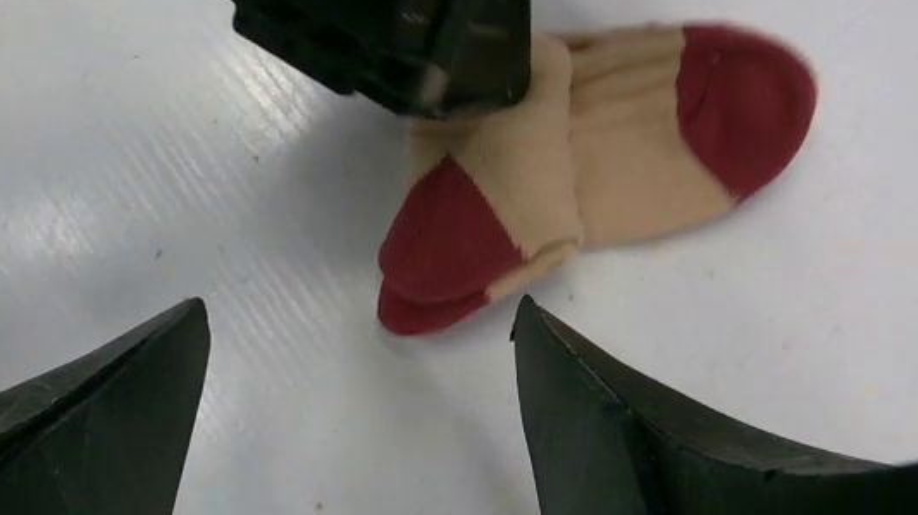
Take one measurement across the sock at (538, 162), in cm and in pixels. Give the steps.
Actual size ~ 15.5 cm
Edges: (394, 221), (798, 57)
Apparent size = sqrt((798 - 394)**2 + (221 - 57)**2) = 436 px
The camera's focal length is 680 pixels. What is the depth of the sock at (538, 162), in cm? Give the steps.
Distance = focal length * actual size / apparent size = 680 * 15.5 / 436 = 24.2 cm
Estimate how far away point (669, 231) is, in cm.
24.7
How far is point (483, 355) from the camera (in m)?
0.245
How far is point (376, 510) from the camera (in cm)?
23.5
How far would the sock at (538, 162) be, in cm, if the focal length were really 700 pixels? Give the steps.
Distance = focal length * actual size / apparent size = 700 * 15.5 / 436 = 24.9 cm
